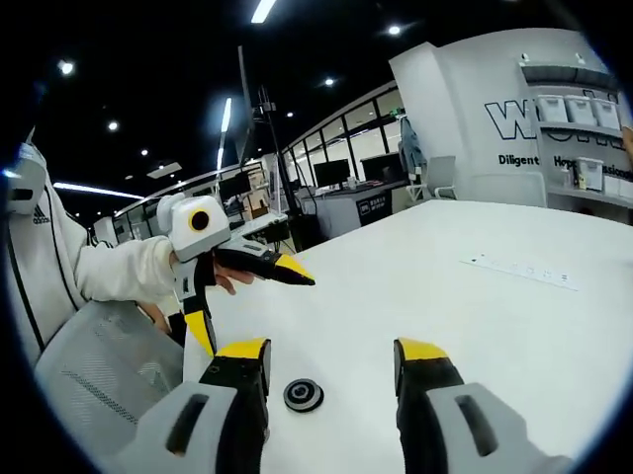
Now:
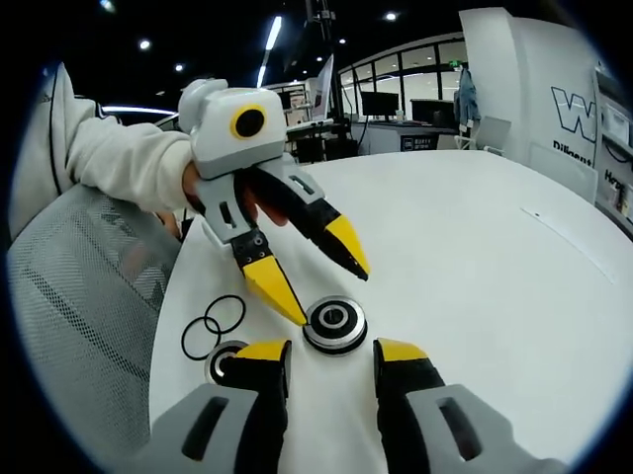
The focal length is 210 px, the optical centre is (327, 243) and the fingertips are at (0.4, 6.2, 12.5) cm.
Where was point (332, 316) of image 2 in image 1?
[299, 391]
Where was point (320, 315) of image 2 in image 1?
[292, 391]
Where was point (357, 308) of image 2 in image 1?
[313, 385]
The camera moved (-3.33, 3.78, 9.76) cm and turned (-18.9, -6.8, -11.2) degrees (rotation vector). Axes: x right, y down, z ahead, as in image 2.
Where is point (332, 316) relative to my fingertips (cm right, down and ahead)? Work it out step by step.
Same point in image 1: (299, 391)
Lens distortion: too large to triangulate
Depth ≈ 13.2 cm
Right of the camera ≈ 0.4 cm
Down from the camera ≈ 4.8 cm
Offset = (right, down, depth) - fingertips = (0.4, 4.8, 13.2) - (0.4, 6.2, 12.5) = (0.0, -1.4, 0.7) cm
Between the fingers? maybe
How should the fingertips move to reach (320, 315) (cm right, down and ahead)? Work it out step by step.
Same point in image 1: (292, 391)
Lens distortion: too large to triangulate
Depth ≈ 13.2 cm
Right of the camera ≈ -0.4 cm
Down from the camera ≈ 4.8 cm
Offset = (right, down, depth) - fingertips = (-0.4, 4.8, 13.2) - (0.4, 6.2, 12.5) = (-0.8, -1.4, 0.7) cm
Between the fingers? maybe
